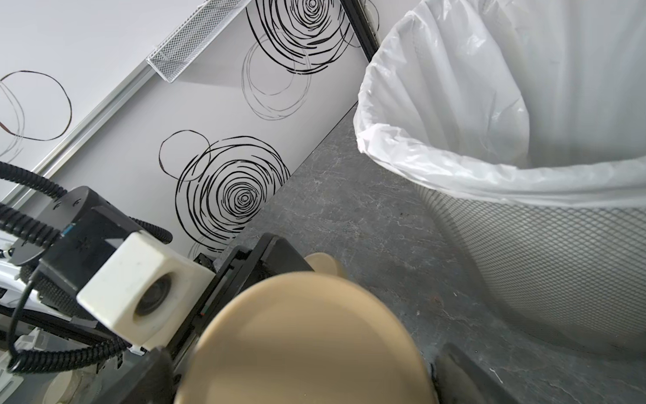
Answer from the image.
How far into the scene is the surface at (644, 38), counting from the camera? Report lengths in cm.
about 24.4 centimetres

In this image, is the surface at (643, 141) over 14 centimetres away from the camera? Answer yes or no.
yes

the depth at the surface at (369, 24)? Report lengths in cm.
about 80.5 centimetres

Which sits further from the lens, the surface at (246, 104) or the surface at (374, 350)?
the surface at (246, 104)

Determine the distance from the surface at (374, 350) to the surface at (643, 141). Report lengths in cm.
about 34.4 centimetres

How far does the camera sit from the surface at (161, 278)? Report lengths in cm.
about 11.8 centimetres

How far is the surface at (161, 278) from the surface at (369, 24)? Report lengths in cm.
about 86.7 centimetres

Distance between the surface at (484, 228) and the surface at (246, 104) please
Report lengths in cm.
about 65.4 centimetres

